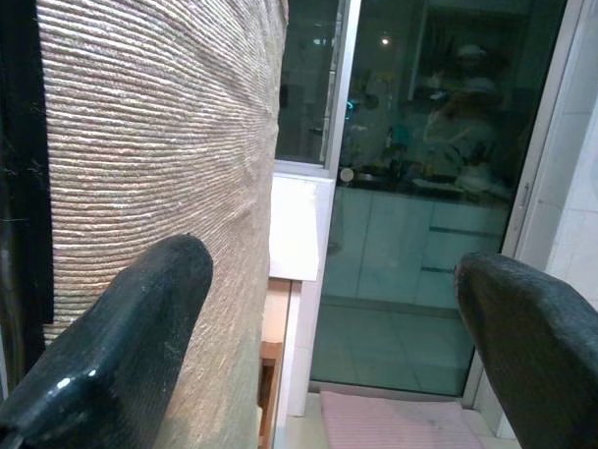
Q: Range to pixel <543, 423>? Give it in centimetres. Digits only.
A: 6.8
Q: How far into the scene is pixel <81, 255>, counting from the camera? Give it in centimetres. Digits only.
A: 9.2
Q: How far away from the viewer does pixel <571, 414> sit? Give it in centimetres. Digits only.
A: 6.2
